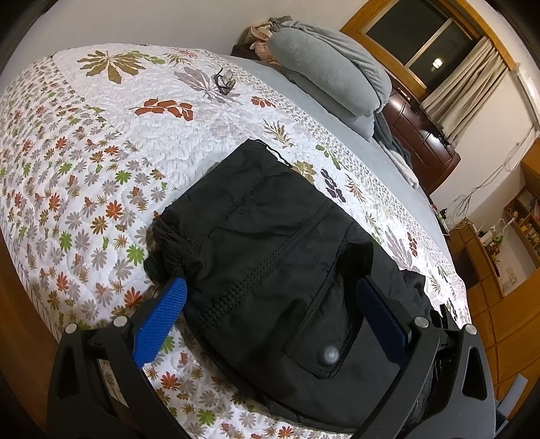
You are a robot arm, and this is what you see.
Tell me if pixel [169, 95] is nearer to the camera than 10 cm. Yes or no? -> no
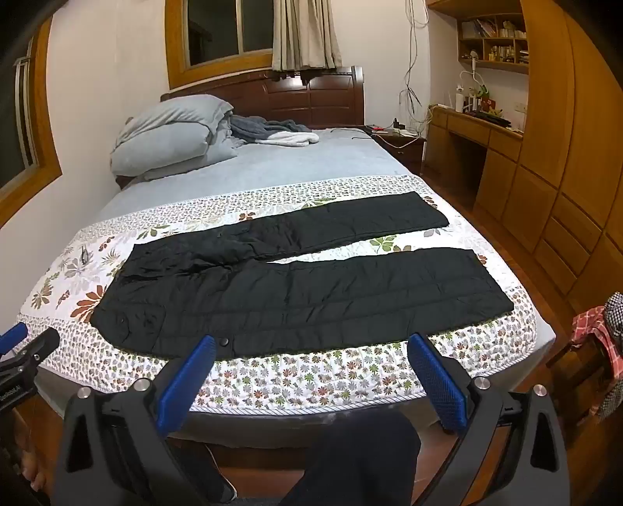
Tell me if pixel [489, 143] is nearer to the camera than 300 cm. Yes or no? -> yes
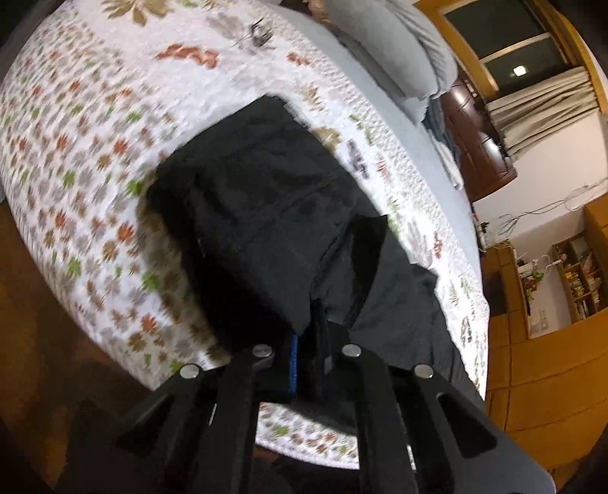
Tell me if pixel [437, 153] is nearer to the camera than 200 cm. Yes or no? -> yes
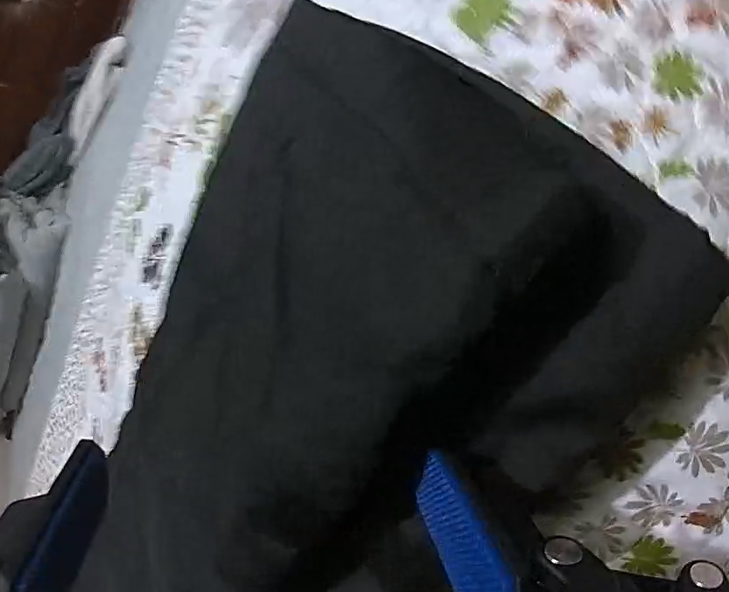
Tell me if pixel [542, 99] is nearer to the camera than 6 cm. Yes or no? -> no
